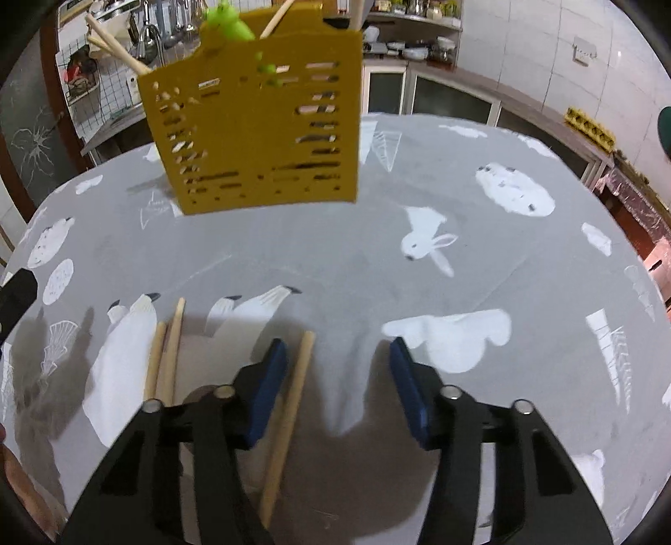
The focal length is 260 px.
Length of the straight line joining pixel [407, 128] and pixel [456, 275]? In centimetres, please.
22

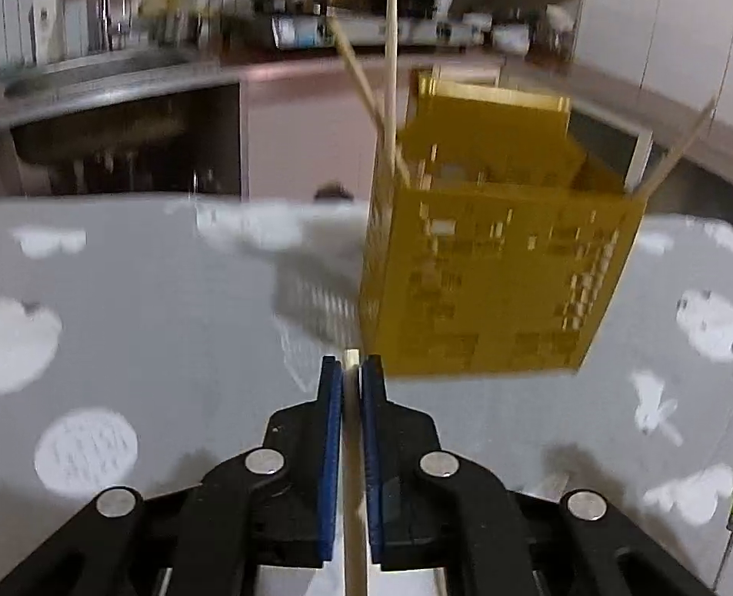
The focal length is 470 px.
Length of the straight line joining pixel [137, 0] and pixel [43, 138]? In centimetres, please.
59

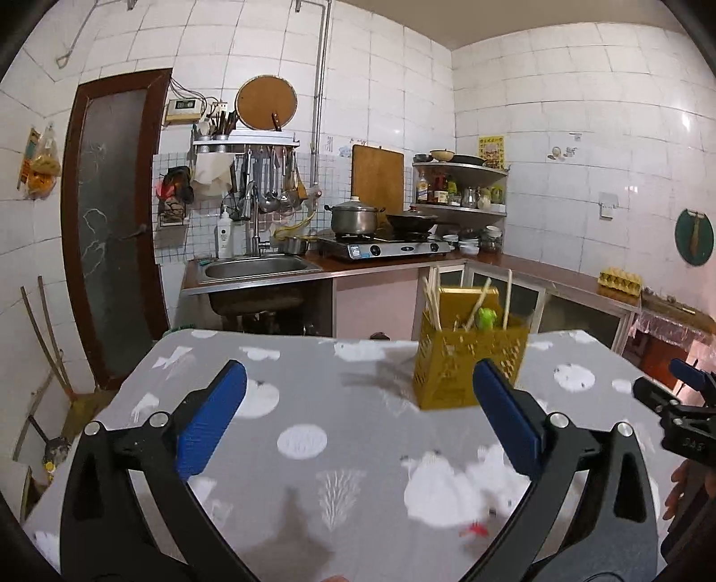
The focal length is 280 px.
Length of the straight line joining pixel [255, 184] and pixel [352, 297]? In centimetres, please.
79

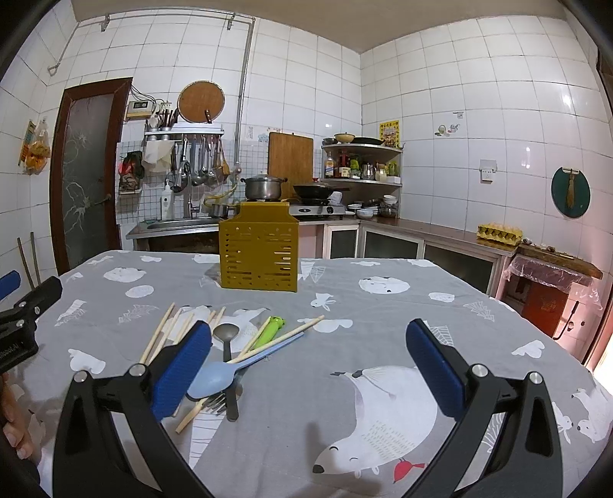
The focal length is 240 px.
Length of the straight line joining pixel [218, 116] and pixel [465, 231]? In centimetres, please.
205

